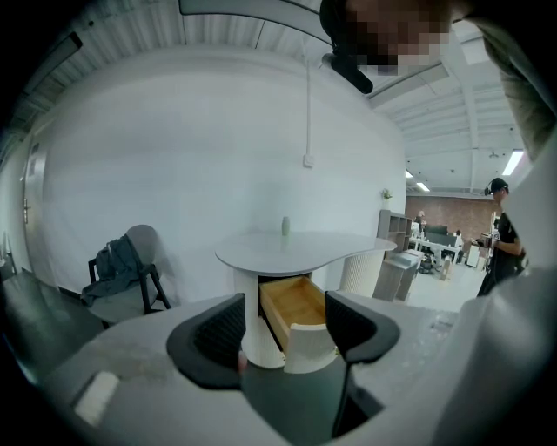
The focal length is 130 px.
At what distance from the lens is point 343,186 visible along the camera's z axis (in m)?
1.157

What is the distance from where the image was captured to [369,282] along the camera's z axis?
32.73 inches

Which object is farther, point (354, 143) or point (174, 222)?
point (354, 143)

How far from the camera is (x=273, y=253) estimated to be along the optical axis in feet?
1.656

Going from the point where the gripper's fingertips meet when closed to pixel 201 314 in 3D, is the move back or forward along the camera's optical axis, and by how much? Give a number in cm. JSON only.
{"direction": "back", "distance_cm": 4.5}

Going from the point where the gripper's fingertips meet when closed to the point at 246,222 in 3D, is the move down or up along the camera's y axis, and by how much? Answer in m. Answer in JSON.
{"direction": "up", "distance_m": 0.070}

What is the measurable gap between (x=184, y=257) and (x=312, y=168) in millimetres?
1190

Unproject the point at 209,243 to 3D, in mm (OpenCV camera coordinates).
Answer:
(-501, 129, 829)

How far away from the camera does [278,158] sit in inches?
36.10

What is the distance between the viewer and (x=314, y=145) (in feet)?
3.285

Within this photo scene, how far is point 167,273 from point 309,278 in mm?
982

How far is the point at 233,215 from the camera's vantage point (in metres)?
0.863

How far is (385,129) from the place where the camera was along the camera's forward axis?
134.9 centimetres

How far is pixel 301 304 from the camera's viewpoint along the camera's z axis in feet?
1.677

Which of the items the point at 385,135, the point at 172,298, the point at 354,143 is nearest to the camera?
the point at 172,298

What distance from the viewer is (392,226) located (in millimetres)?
1453

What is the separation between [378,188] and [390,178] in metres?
0.390

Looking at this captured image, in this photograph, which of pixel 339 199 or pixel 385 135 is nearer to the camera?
pixel 339 199

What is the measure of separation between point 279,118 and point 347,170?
0.783 meters

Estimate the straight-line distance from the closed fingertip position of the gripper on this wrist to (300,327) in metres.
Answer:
0.228

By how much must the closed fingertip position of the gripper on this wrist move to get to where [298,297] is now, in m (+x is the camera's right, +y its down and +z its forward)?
(0.070, 0.279, 0.440)

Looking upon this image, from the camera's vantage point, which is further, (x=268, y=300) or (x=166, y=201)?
(x=166, y=201)

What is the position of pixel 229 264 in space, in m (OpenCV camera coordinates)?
(-0.163, 0.123, 0.381)

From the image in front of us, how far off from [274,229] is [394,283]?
152.1 cm

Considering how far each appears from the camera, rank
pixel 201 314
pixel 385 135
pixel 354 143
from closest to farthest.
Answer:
1. pixel 201 314
2. pixel 354 143
3. pixel 385 135

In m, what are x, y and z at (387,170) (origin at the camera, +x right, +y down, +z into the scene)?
(1.428, -0.739, 1.405)

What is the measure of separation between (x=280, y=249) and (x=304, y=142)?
90.6cm
